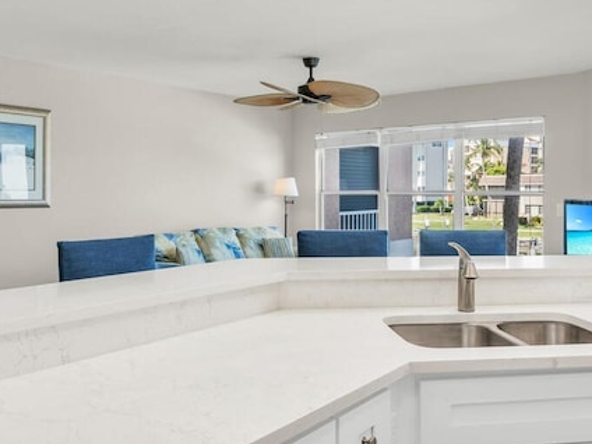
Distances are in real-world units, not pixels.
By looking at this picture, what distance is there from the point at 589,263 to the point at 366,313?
0.98 m

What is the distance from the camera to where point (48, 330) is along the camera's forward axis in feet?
4.35

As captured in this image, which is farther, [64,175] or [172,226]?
[172,226]

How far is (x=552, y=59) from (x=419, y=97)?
171 centimetres

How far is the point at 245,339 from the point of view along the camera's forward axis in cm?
158

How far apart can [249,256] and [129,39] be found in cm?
266

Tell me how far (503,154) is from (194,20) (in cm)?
362

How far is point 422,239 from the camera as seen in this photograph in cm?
333

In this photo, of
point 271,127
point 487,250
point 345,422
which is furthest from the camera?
point 271,127

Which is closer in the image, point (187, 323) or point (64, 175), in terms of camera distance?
point (187, 323)

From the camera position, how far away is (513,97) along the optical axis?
18.2ft

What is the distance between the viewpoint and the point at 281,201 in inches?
279

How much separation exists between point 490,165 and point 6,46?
452 cm

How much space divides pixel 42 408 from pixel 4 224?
3931mm

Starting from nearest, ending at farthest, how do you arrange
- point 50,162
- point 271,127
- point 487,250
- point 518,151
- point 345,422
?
1. point 345,422
2. point 487,250
3. point 50,162
4. point 518,151
5. point 271,127

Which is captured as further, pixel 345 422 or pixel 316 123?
pixel 316 123

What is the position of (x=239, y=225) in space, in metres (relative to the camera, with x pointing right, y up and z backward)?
(-0.63, -0.04, -6.54)

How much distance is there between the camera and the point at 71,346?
4.50 ft

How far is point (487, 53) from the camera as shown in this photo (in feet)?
14.6

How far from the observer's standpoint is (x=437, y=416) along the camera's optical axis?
1.40m

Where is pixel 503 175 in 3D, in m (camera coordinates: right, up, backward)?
(2.08, 0.47, -5.86)

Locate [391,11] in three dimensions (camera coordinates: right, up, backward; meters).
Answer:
(0.56, 1.23, -3.35)

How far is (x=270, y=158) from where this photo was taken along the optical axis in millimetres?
6915
